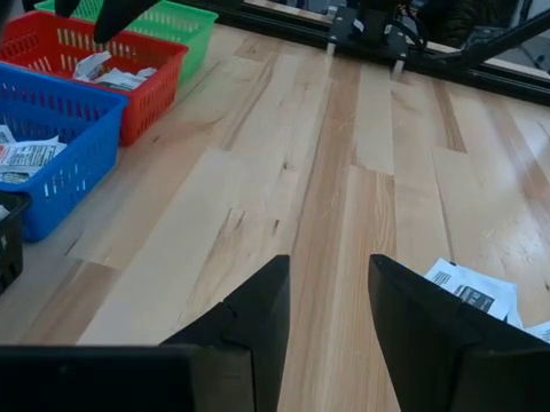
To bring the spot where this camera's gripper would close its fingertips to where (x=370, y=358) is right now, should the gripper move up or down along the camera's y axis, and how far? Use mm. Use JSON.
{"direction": "down", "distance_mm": 69}

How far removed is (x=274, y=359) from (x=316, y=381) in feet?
0.454

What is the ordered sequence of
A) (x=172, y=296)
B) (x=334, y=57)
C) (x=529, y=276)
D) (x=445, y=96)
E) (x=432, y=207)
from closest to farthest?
(x=172, y=296)
(x=529, y=276)
(x=432, y=207)
(x=445, y=96)
(x=334, y=57)

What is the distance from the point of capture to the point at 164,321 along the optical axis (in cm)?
21.3

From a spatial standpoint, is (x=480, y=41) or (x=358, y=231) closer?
(x=358, y=231)

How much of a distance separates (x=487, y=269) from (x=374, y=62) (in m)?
0.397

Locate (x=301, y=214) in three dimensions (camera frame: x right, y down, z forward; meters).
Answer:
(0.022, 0.007, 0.294)

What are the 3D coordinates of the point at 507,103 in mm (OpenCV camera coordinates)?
(348, -154, 534)

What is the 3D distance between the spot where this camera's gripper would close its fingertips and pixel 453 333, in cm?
5.0

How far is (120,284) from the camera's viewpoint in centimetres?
22.7

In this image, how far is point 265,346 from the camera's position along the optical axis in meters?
0.067

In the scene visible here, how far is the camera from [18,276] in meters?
0.222

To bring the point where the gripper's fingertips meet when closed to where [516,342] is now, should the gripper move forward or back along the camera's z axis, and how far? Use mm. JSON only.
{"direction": "back", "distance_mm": 52}

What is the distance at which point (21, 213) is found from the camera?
19.2 cm

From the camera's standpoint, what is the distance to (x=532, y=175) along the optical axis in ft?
1.281

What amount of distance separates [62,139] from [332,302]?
24.4 cm

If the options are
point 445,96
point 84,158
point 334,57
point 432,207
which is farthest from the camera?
point 334,57

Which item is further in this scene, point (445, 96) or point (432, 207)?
point (445, 96)

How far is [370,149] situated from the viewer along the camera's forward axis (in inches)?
15.01

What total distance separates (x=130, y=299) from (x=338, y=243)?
0.478 ft

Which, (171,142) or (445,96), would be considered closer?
(171,142)

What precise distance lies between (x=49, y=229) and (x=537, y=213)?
0.409m

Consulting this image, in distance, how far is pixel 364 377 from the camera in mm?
203

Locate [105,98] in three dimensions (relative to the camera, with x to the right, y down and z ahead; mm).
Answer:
(-122, -77, 276)

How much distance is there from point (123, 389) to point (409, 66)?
0.617 meters

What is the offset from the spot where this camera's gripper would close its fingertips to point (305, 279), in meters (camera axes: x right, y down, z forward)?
(0.004, 0.029, 0.139)

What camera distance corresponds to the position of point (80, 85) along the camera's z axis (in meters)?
0.278
